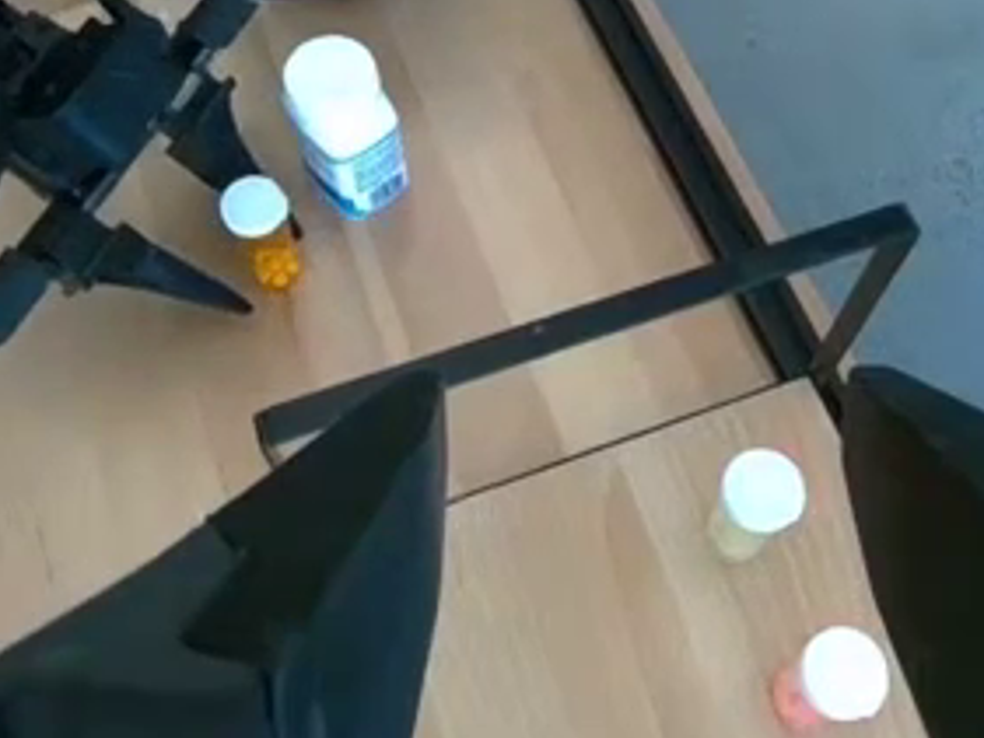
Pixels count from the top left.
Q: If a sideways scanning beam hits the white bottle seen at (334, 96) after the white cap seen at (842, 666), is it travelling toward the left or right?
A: left
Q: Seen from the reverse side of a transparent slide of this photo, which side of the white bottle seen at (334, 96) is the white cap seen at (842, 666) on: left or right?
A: left
